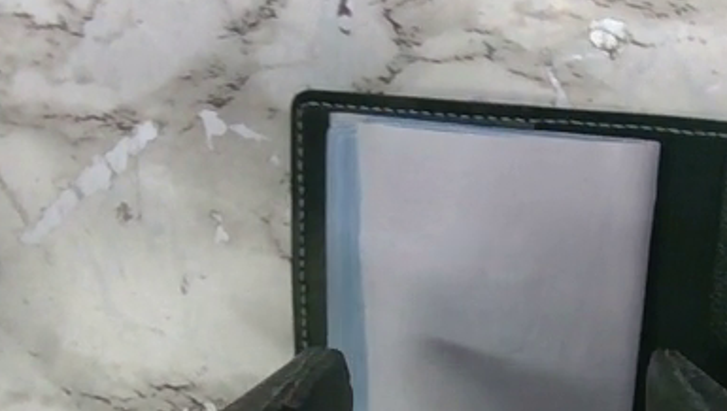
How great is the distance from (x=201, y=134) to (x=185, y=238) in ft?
0.091

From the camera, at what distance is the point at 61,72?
9.32 inches

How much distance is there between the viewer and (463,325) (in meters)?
0.169

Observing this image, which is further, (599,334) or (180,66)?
(180,66)

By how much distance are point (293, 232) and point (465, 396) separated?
0.198 ft

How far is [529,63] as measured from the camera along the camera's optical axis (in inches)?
6.84

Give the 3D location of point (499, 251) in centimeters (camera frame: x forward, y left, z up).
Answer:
(16.2, -2.7, -0.9)

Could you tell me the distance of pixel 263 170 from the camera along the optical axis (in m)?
0.210

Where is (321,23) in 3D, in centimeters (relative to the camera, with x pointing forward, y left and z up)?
(19.7, 0.8, 4.2)

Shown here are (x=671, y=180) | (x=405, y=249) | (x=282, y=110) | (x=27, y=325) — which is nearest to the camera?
(x=671, y=180)

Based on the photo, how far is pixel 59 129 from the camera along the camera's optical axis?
24.0 cm

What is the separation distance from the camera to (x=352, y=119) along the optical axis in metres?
0.186

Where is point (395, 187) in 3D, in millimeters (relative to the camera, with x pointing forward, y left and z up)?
(173, -7, 4)

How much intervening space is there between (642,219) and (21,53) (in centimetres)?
17.4

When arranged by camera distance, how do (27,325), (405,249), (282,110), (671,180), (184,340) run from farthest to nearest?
(27,325) → (184,340) → (282,110) → (405,249) → (671,180)

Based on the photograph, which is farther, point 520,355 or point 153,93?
point 153,93

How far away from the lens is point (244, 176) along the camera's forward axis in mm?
213

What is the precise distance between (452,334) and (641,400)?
42 millimetres

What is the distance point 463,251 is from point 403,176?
0.066ft

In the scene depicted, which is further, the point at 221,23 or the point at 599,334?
the point at 221,23

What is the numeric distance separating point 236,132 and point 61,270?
73 mm

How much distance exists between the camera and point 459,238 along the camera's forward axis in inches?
6.54

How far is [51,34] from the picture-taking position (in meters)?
0.236
